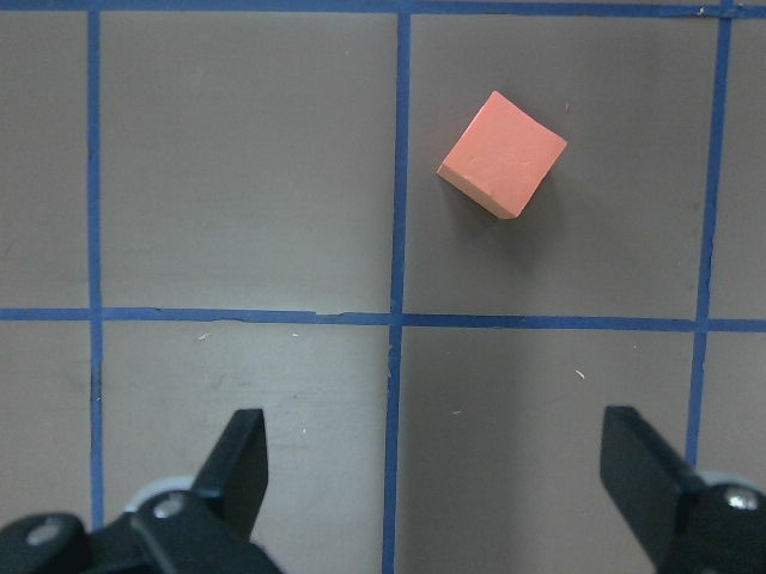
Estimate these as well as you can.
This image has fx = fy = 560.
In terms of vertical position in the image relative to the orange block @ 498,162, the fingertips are further down.
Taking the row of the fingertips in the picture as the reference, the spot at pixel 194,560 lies below it.
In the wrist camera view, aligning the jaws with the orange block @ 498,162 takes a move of 5.4 cm right and 7.4 cm up.
